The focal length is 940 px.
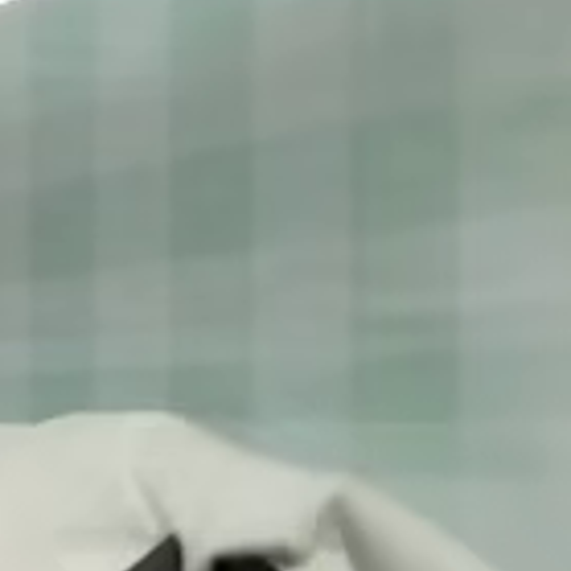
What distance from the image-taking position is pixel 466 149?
320 millimetres

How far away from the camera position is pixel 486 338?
0.308 m

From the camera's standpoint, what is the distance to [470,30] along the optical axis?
12.78 inches

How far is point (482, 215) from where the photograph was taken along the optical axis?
1.031ft

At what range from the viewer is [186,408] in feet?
1.190

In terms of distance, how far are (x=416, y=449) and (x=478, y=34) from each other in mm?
136

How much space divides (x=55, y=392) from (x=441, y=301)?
175 millimetres

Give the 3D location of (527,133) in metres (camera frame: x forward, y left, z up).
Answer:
(0.311, -0.075, 0.047)

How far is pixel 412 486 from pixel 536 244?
0.087 meters

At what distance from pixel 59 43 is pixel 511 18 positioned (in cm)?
20.0

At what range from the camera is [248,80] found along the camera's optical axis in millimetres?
367

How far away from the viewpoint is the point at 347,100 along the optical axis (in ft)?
1.129

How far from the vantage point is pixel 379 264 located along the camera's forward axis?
33.0 cm

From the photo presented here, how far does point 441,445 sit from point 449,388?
0.062 ft

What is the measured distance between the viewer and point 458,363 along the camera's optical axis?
0.311 meters

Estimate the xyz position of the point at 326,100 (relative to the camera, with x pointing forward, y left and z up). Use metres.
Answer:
(0.348, -0.014, 0.066)

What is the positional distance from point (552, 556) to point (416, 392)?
0.066m

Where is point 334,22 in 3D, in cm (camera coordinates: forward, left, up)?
(35.1, -1.7, 9.3)
